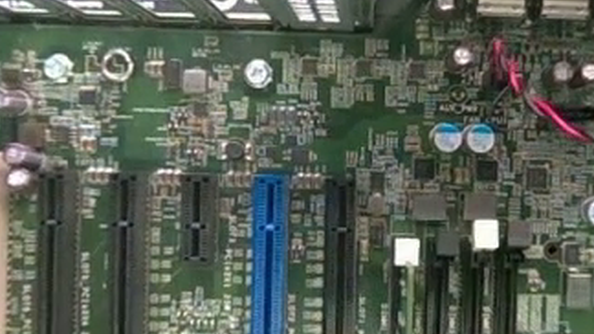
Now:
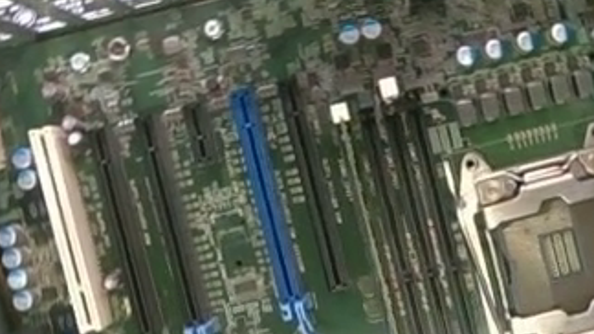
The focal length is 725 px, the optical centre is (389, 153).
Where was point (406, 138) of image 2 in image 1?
[483, 300]
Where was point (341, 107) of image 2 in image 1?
[413, 243]
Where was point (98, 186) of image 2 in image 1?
[35, 248]
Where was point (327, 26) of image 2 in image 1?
[417, 114]
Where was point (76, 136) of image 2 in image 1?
[20, 175]
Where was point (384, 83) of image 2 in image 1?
[482, 225]
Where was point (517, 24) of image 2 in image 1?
out of view
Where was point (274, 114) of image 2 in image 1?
[309, 215]
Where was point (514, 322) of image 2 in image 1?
out of view
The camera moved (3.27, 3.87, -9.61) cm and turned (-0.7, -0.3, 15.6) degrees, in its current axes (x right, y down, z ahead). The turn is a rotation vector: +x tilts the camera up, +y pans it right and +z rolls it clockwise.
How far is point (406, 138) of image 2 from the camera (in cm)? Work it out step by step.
Match in image 1: (483, 300)
Lens distortion: small
With the camera's turn undone = (483, 300) rotated by (0.7, 0.3, -15.6) degrees = (521, 260)
Disparity in y = 260 - 138 = 122 px
Pixels from centre = 260 - 153 = 107 px
Depth = (focal length * move down - pixels from centre * move ahead) / disparity = (725 * 3.87 - 107 * (-9.61)) / 122 = (2805.75 - (-1028.27)) / 122 = 3834.02 / 122 = 31.4 cm
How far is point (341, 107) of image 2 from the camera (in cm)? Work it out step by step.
Match in image 1: (413, 243)
Lens distortion: small
With the camera's turn undone = (413, 243) rotated by (0.7, 0.3, -15.6) degrees = (439, 224)
Disparity in y = 224 - 107 = 117 px
Pixels from centre = 224 - 153 = 71 px
Depth = (focal length * move down - pixels from centre * move ahead) / disparity = (725 * 3.87 - 71 * (-9.61)) / 117 = (2805.75 - (-682.31)) / 117 = 3488.06 / 117 = 29.8 cm
